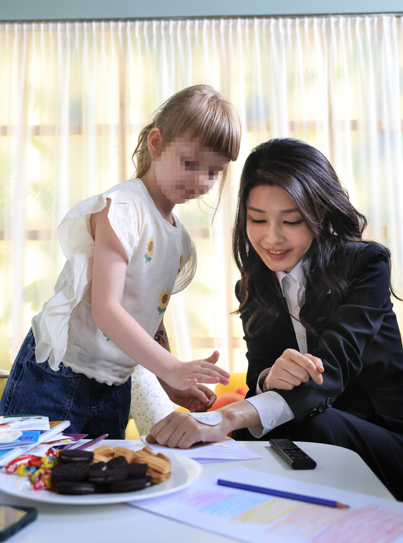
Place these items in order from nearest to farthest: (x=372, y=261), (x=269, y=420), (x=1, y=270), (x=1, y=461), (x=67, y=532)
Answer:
(x=67, y=532) → (x=1, y=461) → (x=269, y=420) → (x=372, y=261) → (x=1, y=270)

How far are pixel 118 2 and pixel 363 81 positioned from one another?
1.72 m

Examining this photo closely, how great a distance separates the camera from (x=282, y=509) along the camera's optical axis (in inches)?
20.5

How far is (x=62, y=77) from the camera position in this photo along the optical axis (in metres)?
3.31

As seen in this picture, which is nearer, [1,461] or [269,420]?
[1,461]

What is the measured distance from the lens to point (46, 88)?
3.33 m

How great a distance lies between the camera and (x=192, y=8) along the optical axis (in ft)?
10.6

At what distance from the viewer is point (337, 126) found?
10.7 feet

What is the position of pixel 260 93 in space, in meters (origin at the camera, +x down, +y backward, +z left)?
(-1.20, -3.29, -0.40)

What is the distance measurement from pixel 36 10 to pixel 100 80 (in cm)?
62

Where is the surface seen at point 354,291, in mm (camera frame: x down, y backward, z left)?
(51, -1239, -389)

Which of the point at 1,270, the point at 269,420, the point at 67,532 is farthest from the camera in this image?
the point at 1,270

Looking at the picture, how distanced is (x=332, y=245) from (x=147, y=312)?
0.55 meters

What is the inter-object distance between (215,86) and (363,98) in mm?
999

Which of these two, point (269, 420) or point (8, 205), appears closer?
point (269, 420)

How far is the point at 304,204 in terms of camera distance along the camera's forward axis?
1255mm

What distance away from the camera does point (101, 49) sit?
10.8 ft

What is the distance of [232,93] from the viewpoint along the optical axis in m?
3.29

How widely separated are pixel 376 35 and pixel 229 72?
1009 mm

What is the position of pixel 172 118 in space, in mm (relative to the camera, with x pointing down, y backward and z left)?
(-353, -1125, 68)

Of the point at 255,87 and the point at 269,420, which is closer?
the point at 269,420

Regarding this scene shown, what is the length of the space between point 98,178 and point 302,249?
2.25 metres

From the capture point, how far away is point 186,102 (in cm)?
111
